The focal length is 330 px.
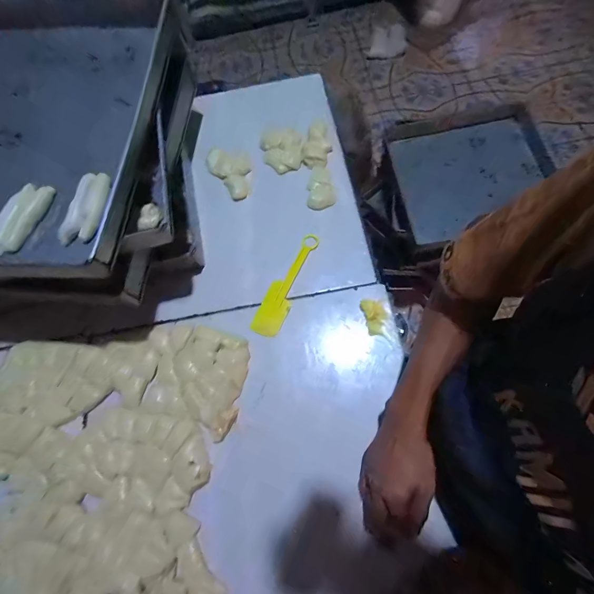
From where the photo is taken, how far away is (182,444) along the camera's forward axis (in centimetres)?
46.4

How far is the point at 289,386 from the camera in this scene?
19.76 inches

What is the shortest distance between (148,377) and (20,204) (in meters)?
0.29

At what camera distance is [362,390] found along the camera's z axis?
1.640ft

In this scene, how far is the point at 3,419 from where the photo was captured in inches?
19.24

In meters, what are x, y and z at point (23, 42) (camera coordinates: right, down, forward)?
(-0.451, -0.419, 0.541)

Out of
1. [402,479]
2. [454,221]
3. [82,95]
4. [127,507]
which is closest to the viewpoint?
[402,479]

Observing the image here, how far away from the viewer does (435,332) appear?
1.339 ft

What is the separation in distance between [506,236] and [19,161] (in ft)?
2.04

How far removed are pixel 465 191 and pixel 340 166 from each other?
0.69 metres

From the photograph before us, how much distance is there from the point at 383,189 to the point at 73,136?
38.78 inches

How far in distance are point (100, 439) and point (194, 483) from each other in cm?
15.4

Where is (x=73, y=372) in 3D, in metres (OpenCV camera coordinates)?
(-0.351, 0.118, 0.517)

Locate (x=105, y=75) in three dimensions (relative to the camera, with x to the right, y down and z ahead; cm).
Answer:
(-30.2, -34.9, 51.7)

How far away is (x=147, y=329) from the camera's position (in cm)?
54.1

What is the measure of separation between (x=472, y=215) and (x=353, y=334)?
85.7 centimetres

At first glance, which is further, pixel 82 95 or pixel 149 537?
pixel 82 95

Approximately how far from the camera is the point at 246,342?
1.683ft

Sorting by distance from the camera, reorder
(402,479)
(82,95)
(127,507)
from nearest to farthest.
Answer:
(402,479), (127,507), (82,95)

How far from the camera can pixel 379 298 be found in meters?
0.52

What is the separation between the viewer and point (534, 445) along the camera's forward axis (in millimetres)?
274

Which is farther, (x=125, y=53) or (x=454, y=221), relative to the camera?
(x=454, y=221)
